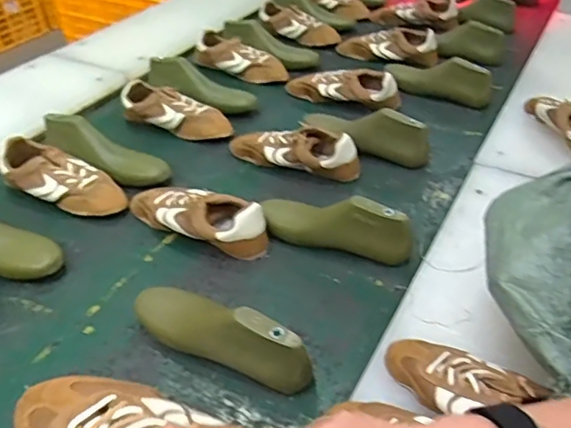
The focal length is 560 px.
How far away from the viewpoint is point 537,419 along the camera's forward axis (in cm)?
33.2

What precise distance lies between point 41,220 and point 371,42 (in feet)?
3.15

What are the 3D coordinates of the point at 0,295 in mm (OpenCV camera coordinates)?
(-426, 125, 890)

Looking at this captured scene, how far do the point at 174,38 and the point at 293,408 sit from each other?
3.732 feet

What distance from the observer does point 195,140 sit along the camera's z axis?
1225 mm

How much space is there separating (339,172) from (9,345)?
24.30 inches

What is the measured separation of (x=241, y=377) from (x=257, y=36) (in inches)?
40.40

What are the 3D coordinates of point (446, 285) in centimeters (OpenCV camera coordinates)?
(23.6, 10.5, 80.4)

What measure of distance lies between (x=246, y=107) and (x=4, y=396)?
2.638 ft

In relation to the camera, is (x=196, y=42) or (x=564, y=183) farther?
(x=196, y=42)

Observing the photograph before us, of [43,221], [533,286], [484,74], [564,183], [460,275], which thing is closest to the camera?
[533,286]

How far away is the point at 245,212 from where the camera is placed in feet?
2.99

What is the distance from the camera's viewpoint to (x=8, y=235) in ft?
3.04

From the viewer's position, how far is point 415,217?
0.98 meters

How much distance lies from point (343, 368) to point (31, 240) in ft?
1.76

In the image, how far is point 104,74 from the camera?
1.38m

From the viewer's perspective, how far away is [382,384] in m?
0.69

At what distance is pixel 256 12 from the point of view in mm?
1696

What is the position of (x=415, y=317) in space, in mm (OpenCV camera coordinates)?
(180, 143, 759)

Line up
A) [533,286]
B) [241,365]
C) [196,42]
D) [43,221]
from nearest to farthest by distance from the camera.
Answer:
[533,286]
[241,365]
[43,221]
[196,42]

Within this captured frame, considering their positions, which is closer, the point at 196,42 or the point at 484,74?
the point at 484,74

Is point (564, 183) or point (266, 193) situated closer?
point (564, 183)

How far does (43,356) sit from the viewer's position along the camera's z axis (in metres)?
0.80
